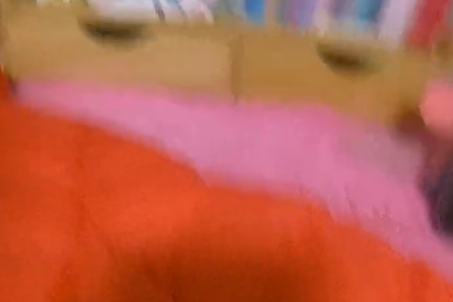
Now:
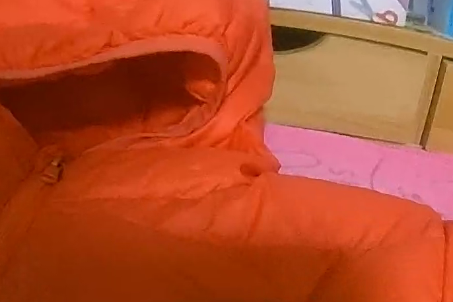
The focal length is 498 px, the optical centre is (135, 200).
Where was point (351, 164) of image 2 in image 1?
[167, 111]
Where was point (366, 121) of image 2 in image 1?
[187, 83]
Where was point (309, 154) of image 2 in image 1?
[139, 106]
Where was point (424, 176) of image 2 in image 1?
[223, 117]
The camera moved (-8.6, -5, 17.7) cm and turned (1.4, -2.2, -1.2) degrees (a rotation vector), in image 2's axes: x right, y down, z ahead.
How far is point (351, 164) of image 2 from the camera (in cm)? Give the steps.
Match in image 1: (167, 111)
Lens distortion: too large to triangulate
Depth ≈ 29.4 cm
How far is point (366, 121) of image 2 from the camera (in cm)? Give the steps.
Match in image 1: (187, 83)
Lens distortion: too large to triangulate
Depth ≈ 31.5 cm
